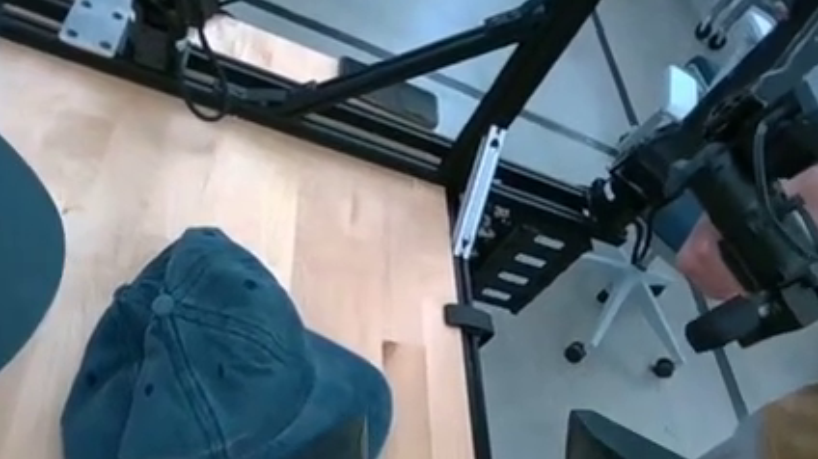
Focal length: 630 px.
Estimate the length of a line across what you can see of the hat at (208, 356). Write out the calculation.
Physical span ≈ 23.0 cm
Edges: (87, 346), (379, 371)
Apparent span = √((379 − 87)² + (371 − 346)²) = 293 px
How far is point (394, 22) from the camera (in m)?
2.58
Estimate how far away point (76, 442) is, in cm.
42.1
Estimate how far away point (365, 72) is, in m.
0.67
